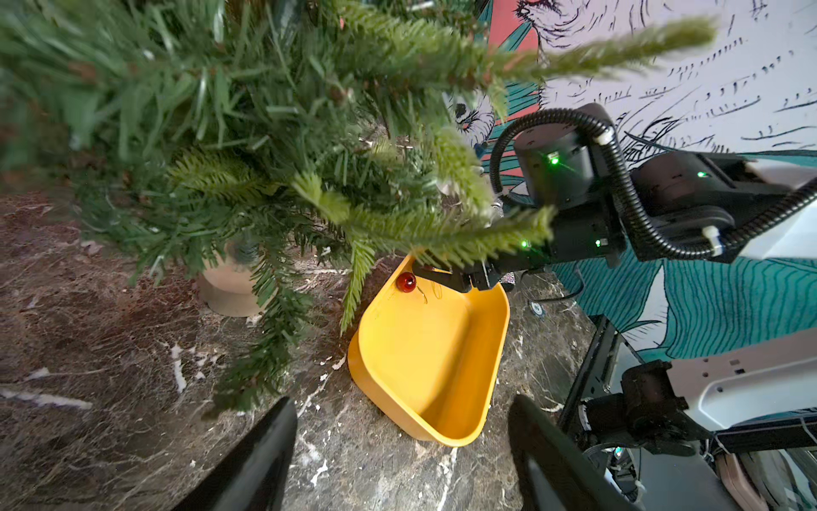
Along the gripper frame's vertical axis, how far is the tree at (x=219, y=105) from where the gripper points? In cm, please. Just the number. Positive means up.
8.5

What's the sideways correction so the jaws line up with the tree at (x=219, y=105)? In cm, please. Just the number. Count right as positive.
-5.2

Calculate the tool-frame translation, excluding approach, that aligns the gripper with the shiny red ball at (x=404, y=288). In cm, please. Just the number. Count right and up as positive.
0.4, -13.9

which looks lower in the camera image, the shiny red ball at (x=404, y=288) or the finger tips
the finger tips

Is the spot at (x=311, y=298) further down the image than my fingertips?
no

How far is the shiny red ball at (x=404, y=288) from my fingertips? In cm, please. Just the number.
30.3

